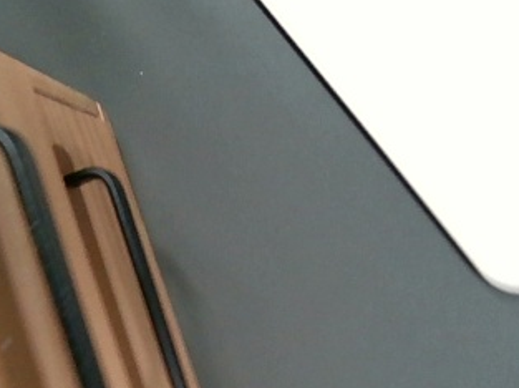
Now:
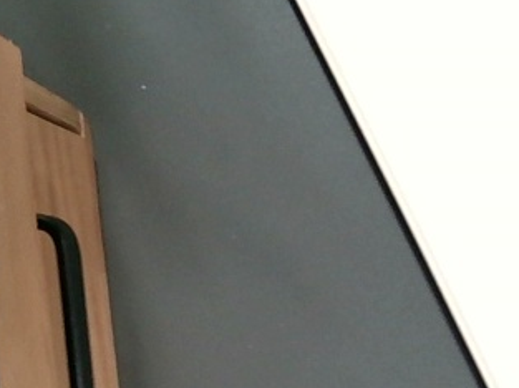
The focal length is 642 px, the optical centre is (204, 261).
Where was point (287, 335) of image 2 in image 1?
[292, 237]
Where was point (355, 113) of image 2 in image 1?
[307, 54]
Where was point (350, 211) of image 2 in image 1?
[319, 130]
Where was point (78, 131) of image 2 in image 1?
[98, 116]
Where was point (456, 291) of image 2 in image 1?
[413, 172]
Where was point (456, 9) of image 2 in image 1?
out of view
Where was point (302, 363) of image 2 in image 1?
[308, 256]
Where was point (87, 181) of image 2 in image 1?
[113, 152]
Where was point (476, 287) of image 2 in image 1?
[428, 166]
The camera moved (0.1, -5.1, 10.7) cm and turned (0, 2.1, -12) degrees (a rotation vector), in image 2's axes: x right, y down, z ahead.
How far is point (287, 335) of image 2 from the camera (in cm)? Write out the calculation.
Same point in image 1: (292, 237)
Lens distortion: small
Corrected for the turn = (292, 237) rotated by (0, -2.1, 12) degrees = (271, 253)
Shift in y = 253 - 335 = -82 px
Pixels from centre = 253 - 261 = -8 px
Depth = (focal length * move down - pixels from centre * move ahead) / shift = (642 * (-5.1) - (-8) * 10.7) / (-82) = (-3274.2 - (-85.6)) / (-82) = -3188.6 / (-82) = 38.9 cm
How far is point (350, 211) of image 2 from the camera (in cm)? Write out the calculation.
Same point in image 1: (319, 130)
Lens distortion: small
Corrected for the turn = (319, 130) rotated by (0, -2.1, 12) degrees = (320, 155)
Shift in y = 155 - 211 = -56 px
Pixels from centre = 155 - 261 = -106 px
Depth = (focal length * move down - pixels from centre * move ahead) / shift = (642 * (-5.1) - (-106) * 10.7) / (-56) = (-3274.2 - (-1134.2)) / (-56) = -2140 / (-56) = 38.2 cm
